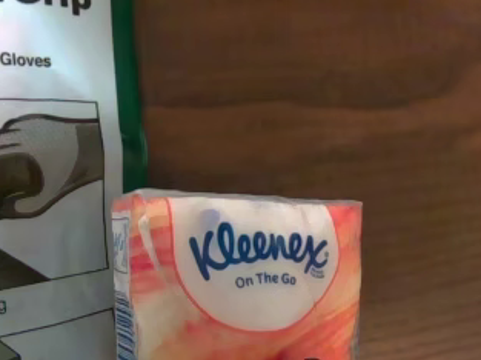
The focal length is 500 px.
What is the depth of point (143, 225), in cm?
8.6
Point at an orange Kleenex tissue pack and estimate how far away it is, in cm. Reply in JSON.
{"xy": [237, 266], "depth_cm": 8.9}
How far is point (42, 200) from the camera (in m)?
0.104
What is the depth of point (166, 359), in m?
0.086
